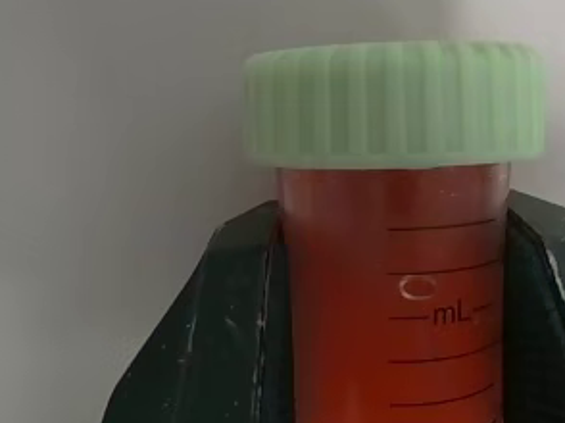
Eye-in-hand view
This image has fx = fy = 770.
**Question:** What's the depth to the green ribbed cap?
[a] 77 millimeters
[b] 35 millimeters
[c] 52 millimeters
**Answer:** a

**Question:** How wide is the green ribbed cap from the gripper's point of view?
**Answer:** 13 millimeters

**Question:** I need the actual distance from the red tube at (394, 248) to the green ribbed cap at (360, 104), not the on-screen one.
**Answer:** 15 millimeters

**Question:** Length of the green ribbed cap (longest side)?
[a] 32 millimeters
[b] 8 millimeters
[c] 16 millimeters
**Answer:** a

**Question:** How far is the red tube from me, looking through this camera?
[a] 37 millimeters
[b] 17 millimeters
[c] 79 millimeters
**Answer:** c

